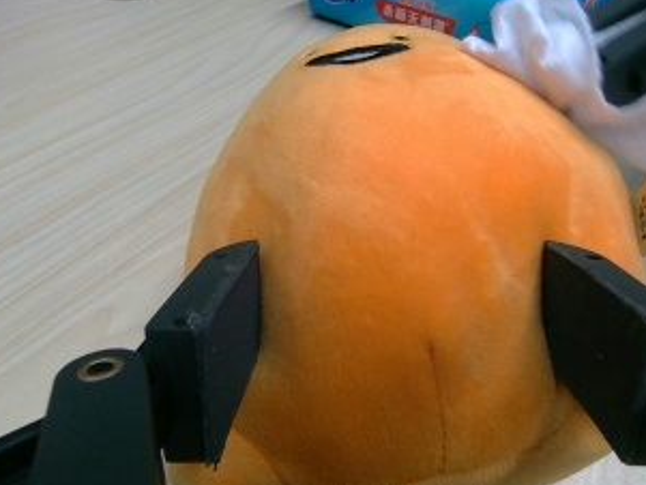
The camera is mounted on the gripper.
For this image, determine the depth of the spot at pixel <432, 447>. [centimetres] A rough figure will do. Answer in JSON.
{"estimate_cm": 9}
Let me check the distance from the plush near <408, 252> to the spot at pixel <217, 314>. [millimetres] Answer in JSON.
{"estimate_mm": 36}
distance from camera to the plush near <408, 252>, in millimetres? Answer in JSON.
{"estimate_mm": 86}
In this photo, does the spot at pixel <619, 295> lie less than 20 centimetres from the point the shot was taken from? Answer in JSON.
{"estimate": true}
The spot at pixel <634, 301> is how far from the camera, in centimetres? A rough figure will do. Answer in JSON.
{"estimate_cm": 7}
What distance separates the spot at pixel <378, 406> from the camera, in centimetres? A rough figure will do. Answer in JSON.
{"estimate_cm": 9}
